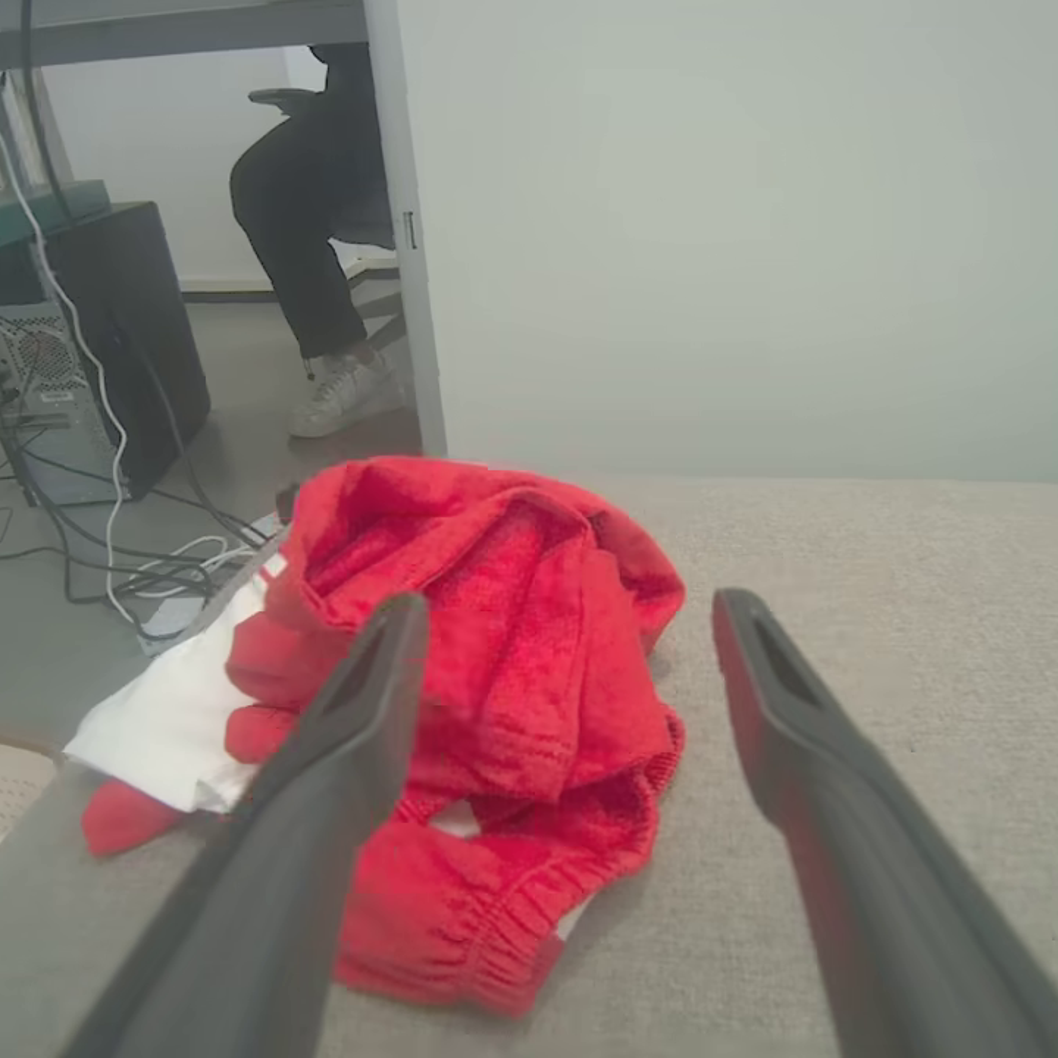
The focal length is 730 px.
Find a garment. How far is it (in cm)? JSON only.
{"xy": [479, 663], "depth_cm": 20.7}
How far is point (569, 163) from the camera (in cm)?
66.7
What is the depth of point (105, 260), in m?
1.20
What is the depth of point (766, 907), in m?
0.22
